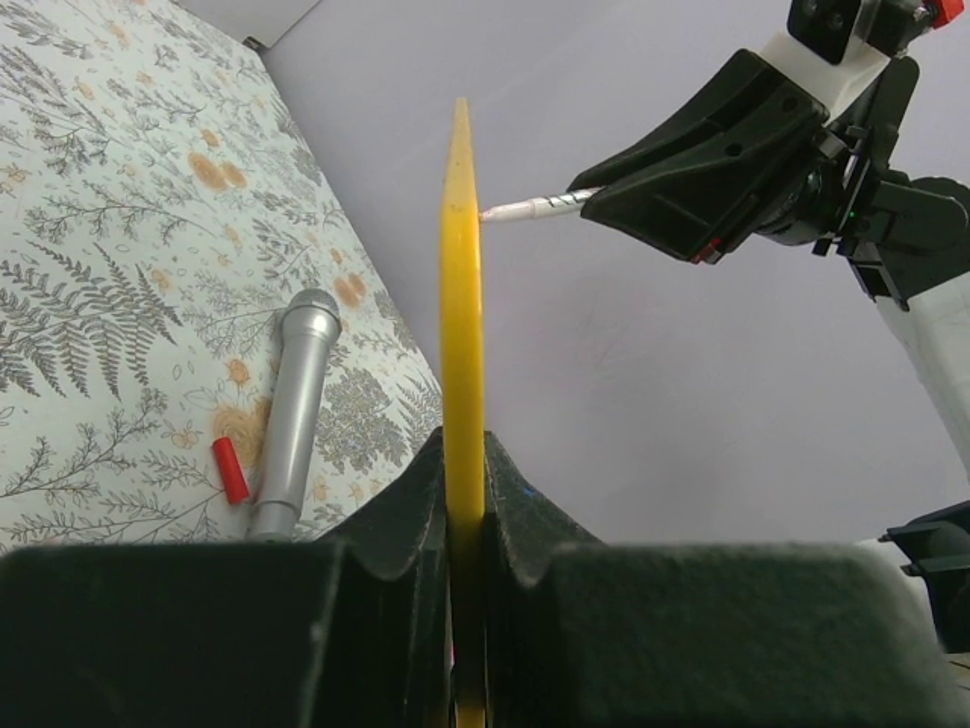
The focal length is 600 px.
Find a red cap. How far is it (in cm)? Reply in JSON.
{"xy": [234, 481], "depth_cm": 36.3}
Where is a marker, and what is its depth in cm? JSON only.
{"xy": [567, 203], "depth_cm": 29.6}
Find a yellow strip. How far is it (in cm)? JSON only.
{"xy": [463, 387], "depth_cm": 8.7}
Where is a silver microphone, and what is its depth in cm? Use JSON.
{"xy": [311, 317], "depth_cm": 48.0}
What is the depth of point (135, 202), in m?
0.421
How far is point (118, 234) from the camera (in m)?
0.391
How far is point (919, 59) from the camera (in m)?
0.599
